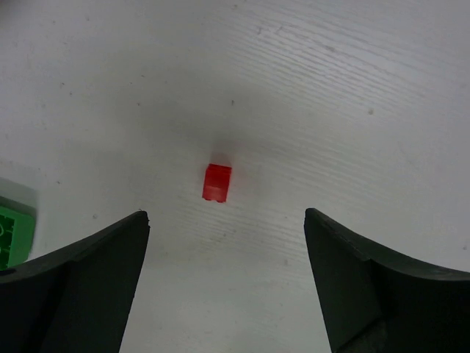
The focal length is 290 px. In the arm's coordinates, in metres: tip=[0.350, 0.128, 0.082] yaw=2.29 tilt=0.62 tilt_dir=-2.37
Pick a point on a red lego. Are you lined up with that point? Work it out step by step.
Red lego: at (217, 174)
Where the gripper would land if it went straight down: (231, 187)
Offset right in the picture ≈ -0.008 m
Offset up in the picture ≈ 0.012 m
Picture right, in the arm's axes = (cos(yaw), sin(yaw)) = (cos(2.29), sin(2.29)) = (-0.659, 0.752)
Picture up, in the arm's axes = (-sin(yaw), cos(yaw)) = (-0.752, -0.659)
Move = offset right * picture right + offset up * picture up = -0.008 * (-0.659, 0.752) + 0.012 * (-0.752, -0.659) = (-0.004, -0.014) m
New position = tip + move = (0.350, 0.128) + (-0.004, -0.014) = (0.346, 0.114) m
Length of the move = sqrt((-0.004)^2 + (-0.014)^2) = 0.015 m
Lined up (within 0.02 m)? 0.015 < 0.02, so yes
